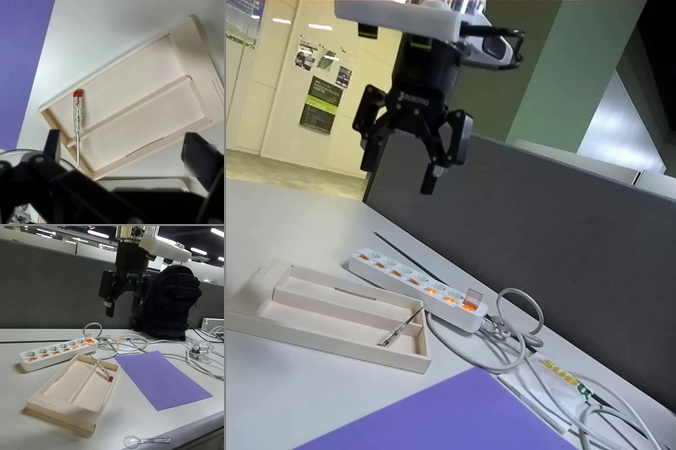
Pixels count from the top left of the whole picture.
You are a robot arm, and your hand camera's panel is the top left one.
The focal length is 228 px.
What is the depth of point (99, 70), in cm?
39.5
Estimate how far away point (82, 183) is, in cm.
9.1
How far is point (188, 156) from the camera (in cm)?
15.3
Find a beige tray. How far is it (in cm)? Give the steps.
Pixel: (208, 68)
Edges: (67, 149), (213, 64)
Apparent size = sqrt((213 - 67)**2 + (149 - 64)**2) = 169 px
Actual size ~ 28.7 cm
Distance = focal length * actual size / apparent size = 228 * 28.7 / 169 = 38.7 cm
